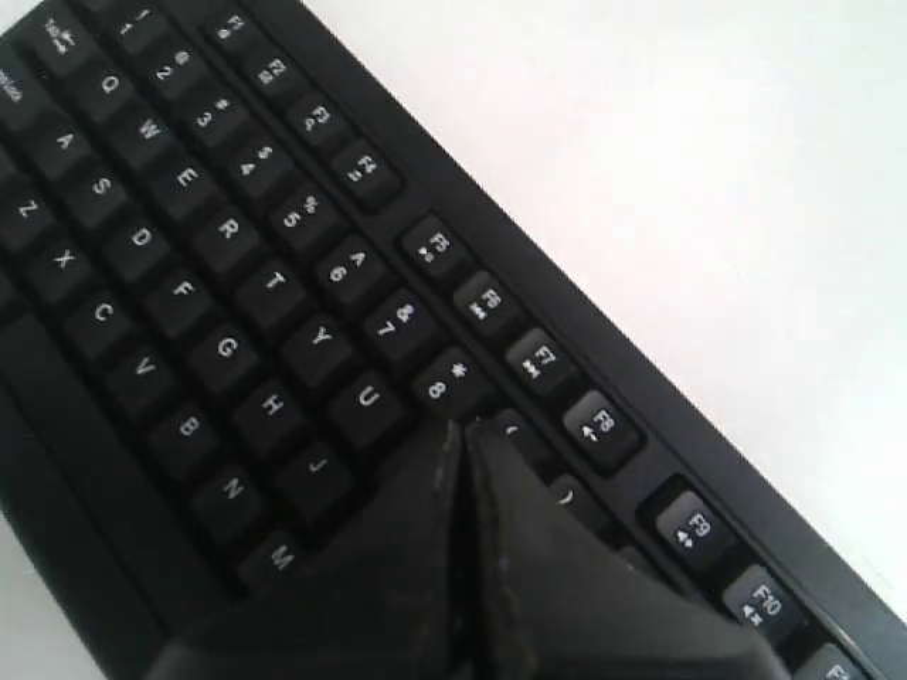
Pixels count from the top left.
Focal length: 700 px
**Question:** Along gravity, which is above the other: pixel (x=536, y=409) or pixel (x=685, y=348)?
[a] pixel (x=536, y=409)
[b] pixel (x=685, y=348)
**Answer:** a

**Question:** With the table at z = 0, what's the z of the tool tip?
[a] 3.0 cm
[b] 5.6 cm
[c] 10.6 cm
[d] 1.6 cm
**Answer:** b

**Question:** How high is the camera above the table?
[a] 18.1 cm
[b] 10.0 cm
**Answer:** a

